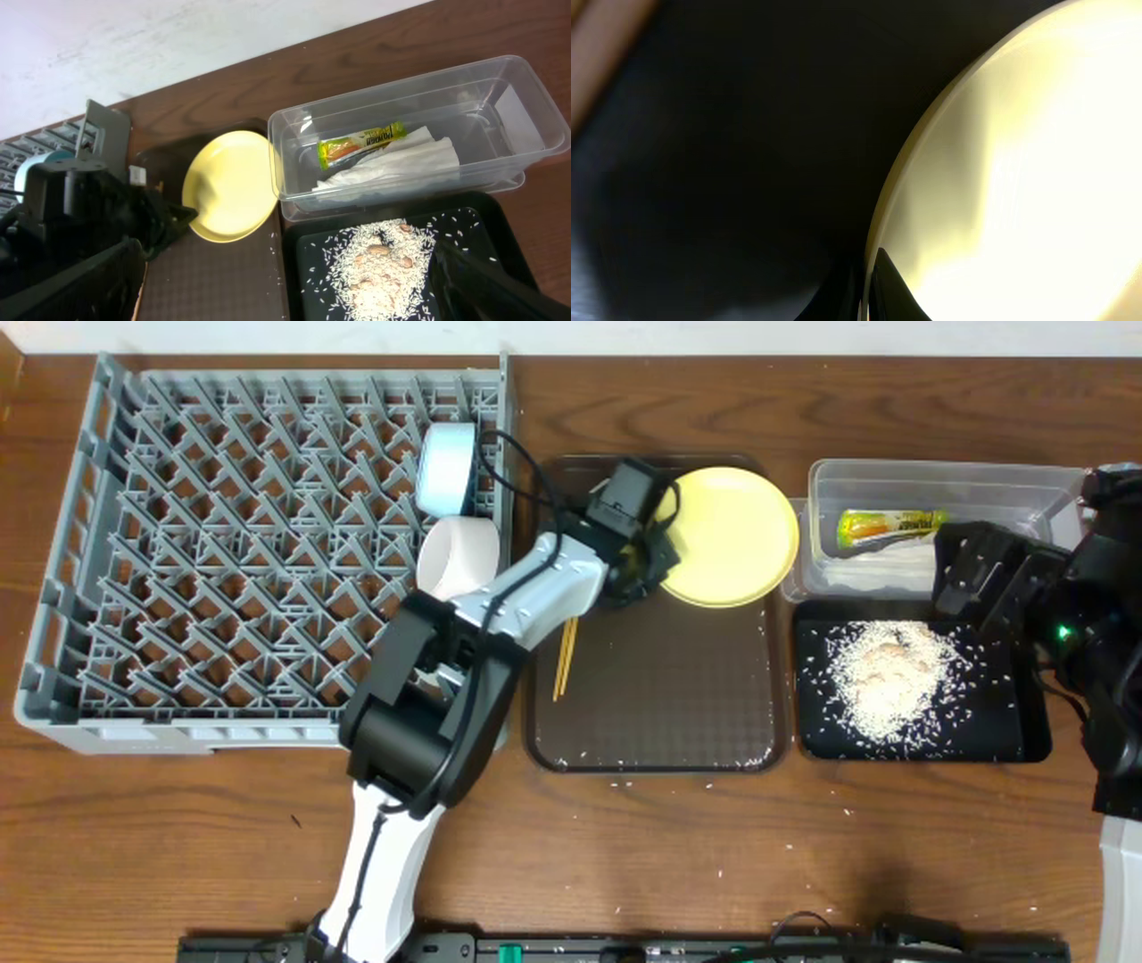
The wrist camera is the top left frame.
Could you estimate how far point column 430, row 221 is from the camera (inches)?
14.9 in
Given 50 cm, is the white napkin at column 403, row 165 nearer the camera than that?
yes
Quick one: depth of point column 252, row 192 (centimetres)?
47.3 cm
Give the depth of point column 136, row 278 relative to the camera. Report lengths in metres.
0.093 m
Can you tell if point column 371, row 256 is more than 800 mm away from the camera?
no
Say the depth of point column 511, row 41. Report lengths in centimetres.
45.0 cm
